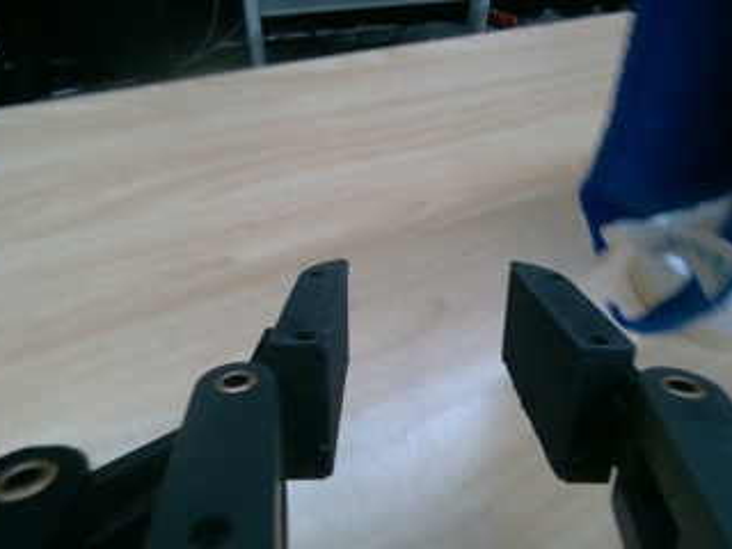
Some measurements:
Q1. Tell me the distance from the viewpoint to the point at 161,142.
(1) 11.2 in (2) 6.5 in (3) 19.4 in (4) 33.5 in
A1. 1

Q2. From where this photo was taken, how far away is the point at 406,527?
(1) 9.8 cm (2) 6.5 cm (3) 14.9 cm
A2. 3

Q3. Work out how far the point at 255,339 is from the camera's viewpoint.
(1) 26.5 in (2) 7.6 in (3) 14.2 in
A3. 2

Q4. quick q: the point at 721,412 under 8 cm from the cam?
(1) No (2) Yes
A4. 2

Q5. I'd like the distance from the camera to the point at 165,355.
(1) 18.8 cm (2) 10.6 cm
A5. 1

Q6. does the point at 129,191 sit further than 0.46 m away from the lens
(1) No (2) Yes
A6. 1

